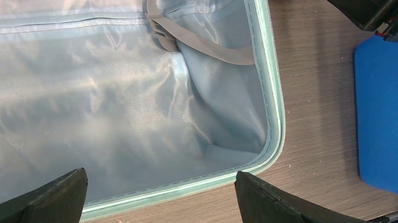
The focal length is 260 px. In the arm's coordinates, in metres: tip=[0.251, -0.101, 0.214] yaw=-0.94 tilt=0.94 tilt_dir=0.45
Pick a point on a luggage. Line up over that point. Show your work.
Luggage: pixel (91, 107)
Going straight down, the gripper lands at: (124, 164)
Error right in the picture ≈ -0.043 m
Error up in the picture ≈ 0.071 m
Picture right, in the arm's axes = (cos(yaw), sin(yaw)) = (cos(-0.94), sin(-0.94)) = (0.590, -0.808)
Picture up, in the arm's axes = (-sin(yaw), cos(yaw)) = (0.808, 0.590)
Move = error right * picture right + error up * picture up = -0.043 * (0.590, -0.808) + 0.071 * (0.808, 0.590) = (0.032, 0.077) m
Goal = tip + move = (0.251, -0.101) + (0.032, 0.077) = (0.283, -0.024) m
Length of the move = sqrt(0.032^2 + 0.077^2) = 0.083 m
Lined up before the move (within 0.02 m)? 0.083 >= 0.02, so no
